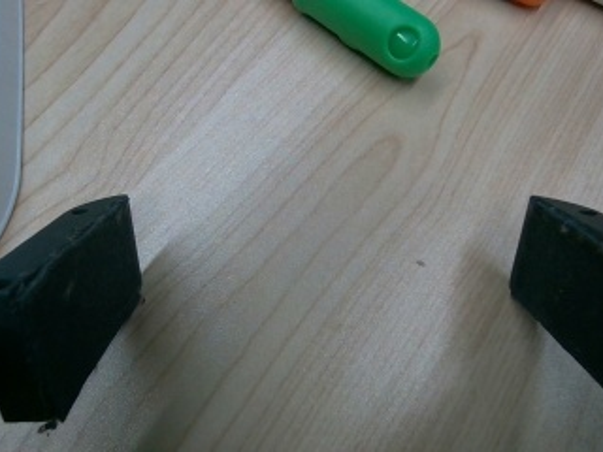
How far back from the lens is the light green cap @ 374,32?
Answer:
11.3cm
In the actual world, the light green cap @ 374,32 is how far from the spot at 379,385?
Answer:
9.1cm
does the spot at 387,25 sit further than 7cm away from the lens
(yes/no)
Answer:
Yes
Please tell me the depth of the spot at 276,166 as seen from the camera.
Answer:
10.9cm
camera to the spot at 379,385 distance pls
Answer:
8.8cm
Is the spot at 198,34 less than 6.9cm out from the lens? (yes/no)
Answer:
No
